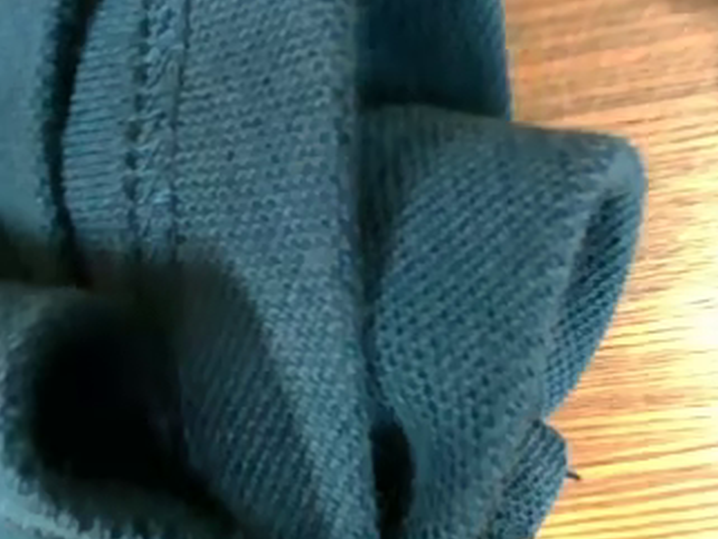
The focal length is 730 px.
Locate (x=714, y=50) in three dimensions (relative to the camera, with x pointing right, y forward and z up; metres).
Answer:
(0.068, 0.136, 0.042)

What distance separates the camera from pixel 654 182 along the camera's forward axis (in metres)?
0.148

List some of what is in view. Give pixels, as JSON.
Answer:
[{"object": "shirt", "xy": [316, 218]}]

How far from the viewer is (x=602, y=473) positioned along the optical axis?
0.182 metres

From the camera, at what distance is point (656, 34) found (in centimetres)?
13.5

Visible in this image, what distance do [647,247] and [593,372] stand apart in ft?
0.108

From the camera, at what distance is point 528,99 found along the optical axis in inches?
5.62

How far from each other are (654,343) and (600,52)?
6.8 cm

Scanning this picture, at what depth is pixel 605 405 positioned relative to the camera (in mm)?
173

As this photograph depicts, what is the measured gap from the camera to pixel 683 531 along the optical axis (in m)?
0.189

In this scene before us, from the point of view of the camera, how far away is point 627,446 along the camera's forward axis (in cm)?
17.8

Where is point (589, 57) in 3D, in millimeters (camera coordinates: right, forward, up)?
(44, 138, 41)

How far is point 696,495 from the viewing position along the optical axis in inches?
7.21
